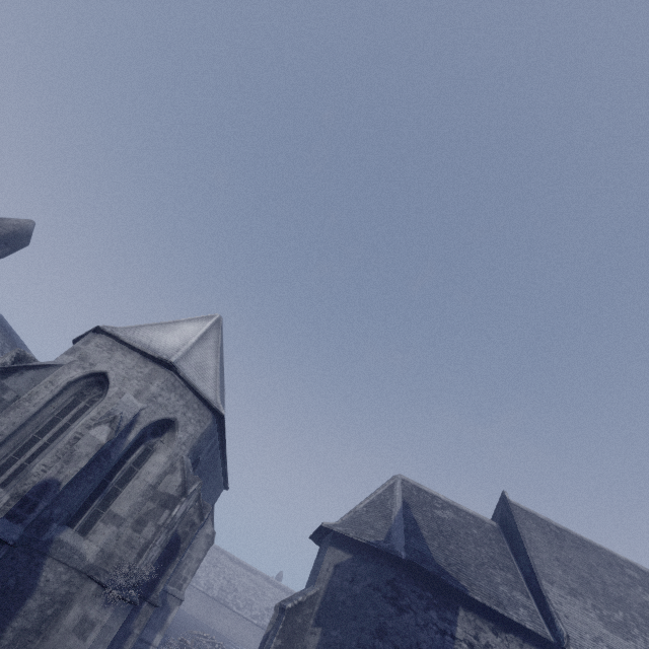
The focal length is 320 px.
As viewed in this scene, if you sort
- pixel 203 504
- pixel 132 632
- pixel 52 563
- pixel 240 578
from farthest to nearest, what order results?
pixel 240 578 > pixel 203 504 > pixel 132 632 > pixel 52 563

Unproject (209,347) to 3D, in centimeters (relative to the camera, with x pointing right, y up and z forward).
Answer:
(-495, -98, 1396)

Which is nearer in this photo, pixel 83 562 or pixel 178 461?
pixel 83 562

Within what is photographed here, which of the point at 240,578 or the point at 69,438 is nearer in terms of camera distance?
the point at 69,438

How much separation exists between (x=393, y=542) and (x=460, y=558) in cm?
326

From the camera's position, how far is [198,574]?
5181 cm

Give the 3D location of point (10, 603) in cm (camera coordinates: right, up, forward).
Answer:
(-707, -629, 731)

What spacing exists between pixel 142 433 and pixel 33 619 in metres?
4.50

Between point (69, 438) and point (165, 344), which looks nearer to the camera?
point (69, 438)

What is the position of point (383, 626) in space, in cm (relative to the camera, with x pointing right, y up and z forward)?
(212, -1079, 1160)

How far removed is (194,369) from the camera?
12.1 metres

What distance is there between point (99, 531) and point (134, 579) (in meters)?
1.78

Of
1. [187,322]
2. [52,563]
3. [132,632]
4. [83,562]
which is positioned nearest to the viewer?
[52,563]

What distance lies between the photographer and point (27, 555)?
757 cm

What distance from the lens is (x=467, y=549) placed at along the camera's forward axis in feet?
48.7

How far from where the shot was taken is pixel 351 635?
1181 cm

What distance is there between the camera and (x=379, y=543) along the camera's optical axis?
43.8 ft

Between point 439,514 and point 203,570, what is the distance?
53.9m

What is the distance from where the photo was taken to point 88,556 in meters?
8.62

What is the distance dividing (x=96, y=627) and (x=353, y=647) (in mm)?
8638

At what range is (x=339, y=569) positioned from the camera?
45.0ft

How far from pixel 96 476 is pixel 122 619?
3.52 meters

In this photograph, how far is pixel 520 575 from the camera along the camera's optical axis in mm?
14656
